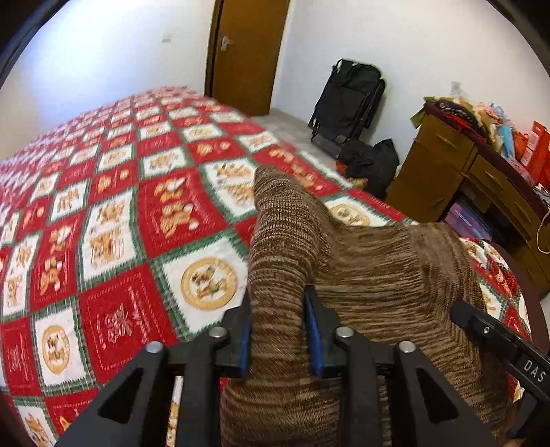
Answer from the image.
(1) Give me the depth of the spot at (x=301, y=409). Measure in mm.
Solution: The spot at (x=301, y=409) sits about 73 mm away.
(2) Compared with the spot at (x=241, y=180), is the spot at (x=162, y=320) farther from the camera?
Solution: no
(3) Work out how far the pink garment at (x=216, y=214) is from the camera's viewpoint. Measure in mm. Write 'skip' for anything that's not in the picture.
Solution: skip
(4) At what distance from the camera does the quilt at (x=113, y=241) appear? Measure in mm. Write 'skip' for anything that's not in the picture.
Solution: 189 mm, roughly.
